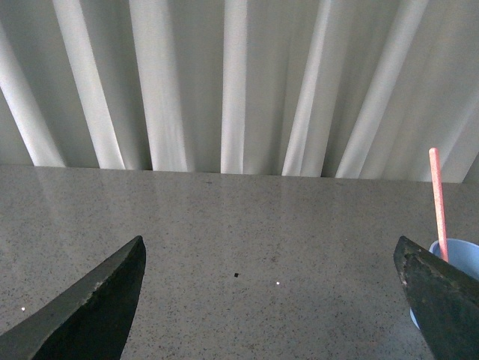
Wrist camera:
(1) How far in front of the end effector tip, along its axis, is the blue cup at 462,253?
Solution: 18.3 cm or so.
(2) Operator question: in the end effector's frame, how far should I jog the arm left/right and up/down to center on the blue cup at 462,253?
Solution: Move 25.4 cm to the right and 17.4 cm down.
